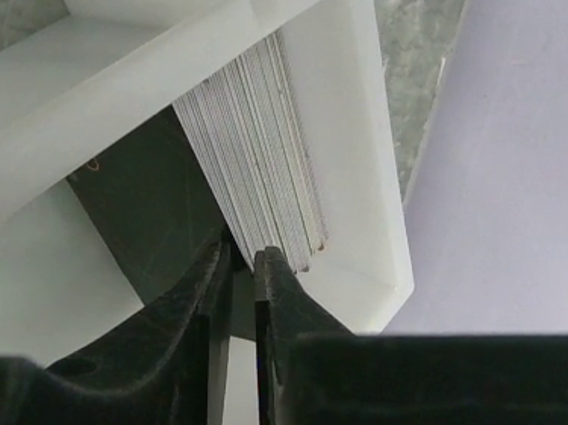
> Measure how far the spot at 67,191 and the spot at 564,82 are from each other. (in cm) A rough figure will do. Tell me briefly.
Just about 30 centimeters.
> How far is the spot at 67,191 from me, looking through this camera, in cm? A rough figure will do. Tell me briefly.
Depth: 18 centimeters.
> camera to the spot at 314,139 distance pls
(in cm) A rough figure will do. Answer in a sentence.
It's about 17 centimeters away.
